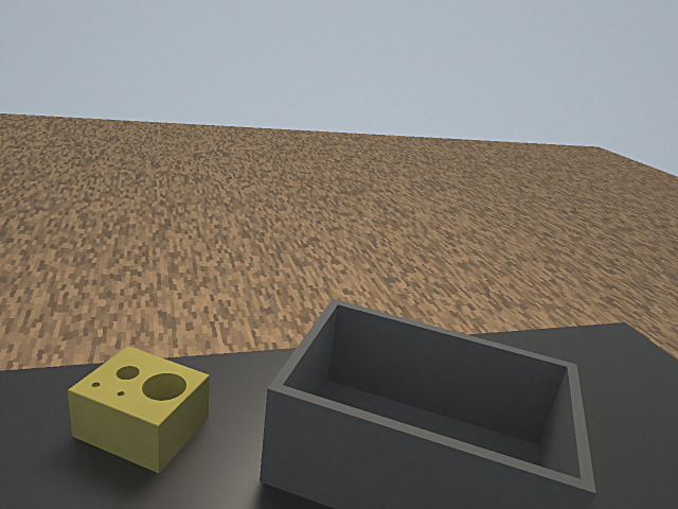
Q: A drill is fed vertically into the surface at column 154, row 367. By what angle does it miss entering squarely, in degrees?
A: About 0°.
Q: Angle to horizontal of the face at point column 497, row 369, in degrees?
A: About 90°.
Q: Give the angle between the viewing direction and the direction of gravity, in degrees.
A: About 65°.
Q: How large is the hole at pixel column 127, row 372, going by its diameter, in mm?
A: About 16 millimeters.
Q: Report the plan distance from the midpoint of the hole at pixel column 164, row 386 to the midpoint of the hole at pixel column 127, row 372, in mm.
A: About 32 millimeters.
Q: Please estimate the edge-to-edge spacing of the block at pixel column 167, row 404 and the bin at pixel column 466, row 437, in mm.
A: About 63 millimeters.
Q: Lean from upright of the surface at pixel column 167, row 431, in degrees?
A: About 0°.
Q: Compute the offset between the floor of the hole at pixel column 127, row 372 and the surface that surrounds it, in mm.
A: About 9 millimeters.
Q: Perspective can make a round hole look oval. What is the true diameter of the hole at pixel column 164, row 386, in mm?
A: About 31 millimeters.
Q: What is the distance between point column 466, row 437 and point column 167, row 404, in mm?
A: About 237 millimeters.
